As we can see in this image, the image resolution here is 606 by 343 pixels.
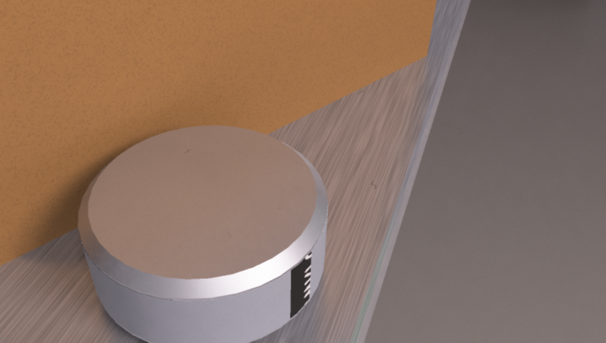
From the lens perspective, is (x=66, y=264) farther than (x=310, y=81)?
No

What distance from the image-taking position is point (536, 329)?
1.108 m

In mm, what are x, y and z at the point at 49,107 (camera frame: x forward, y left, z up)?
(211, 86, 22)

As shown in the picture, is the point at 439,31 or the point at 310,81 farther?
the point at 439,31

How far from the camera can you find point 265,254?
19.1cm

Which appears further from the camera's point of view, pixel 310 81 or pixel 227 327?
pixel 310 81

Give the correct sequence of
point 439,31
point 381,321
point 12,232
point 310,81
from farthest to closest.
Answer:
point 381,321, point 439,31, point 310,81, point 12,232

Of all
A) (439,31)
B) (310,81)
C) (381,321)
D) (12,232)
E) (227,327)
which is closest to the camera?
(227,327)

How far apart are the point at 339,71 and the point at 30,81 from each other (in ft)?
0.502

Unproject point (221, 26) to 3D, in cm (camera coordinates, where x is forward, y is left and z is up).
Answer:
(24.4, 3.2, 5.7)

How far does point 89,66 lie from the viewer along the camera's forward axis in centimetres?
21.3

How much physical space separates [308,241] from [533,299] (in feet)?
3.527

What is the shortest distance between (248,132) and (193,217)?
0.049 m

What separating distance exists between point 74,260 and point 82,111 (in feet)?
0.186

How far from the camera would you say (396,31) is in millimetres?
324

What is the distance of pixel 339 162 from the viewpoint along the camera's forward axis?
28.1cm

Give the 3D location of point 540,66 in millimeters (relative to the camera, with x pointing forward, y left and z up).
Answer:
(1810, -694, 306)

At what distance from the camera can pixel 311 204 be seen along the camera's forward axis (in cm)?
20.8

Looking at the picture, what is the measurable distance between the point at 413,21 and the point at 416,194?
1072mm

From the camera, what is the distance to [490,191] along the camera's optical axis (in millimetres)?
1389

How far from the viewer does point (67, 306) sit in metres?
0.217

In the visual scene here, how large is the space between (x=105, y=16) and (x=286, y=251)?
0.326ft

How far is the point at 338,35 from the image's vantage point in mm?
294
